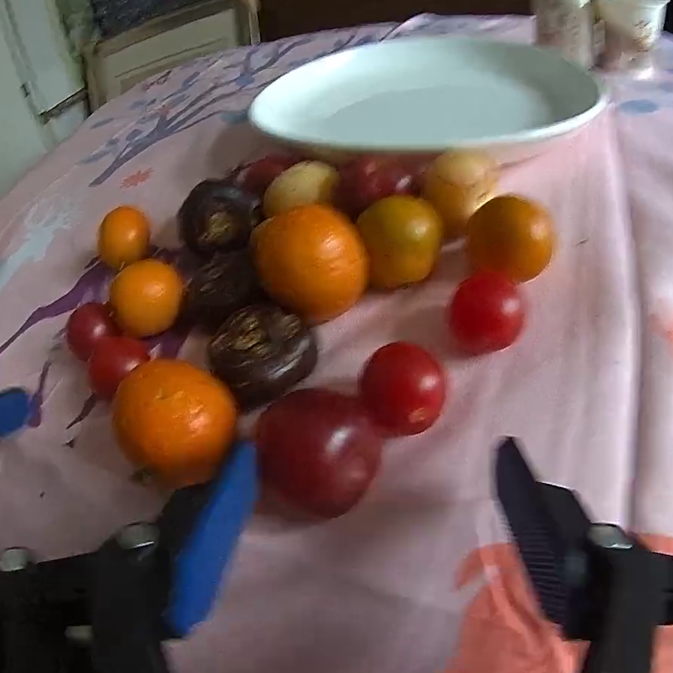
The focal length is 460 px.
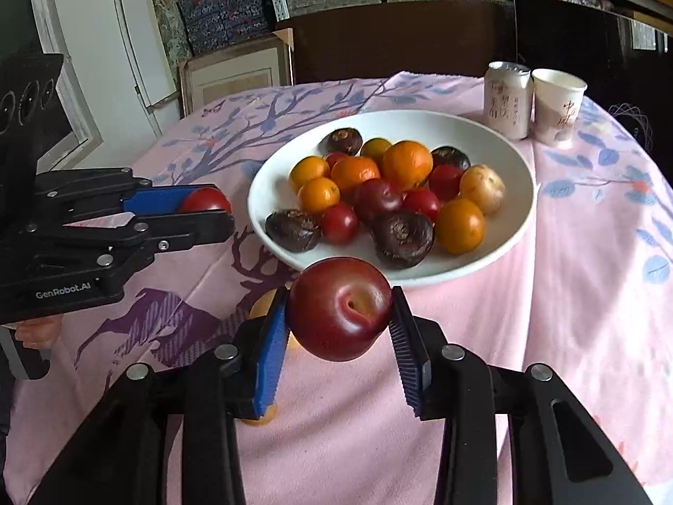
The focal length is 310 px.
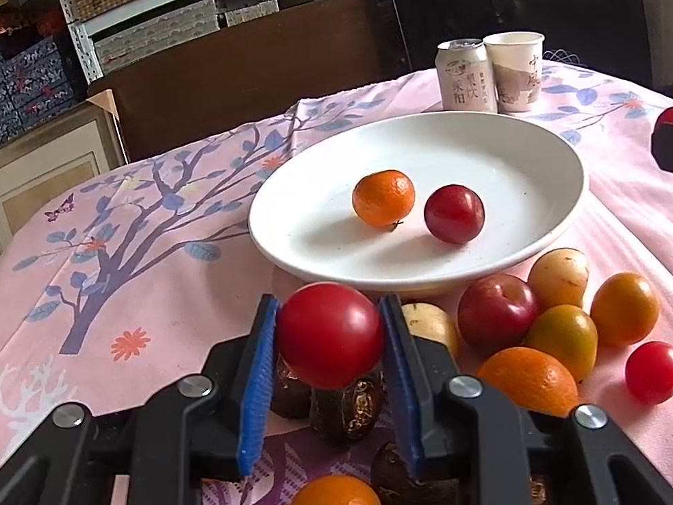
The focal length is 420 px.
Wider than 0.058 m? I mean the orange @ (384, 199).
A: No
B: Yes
A: No

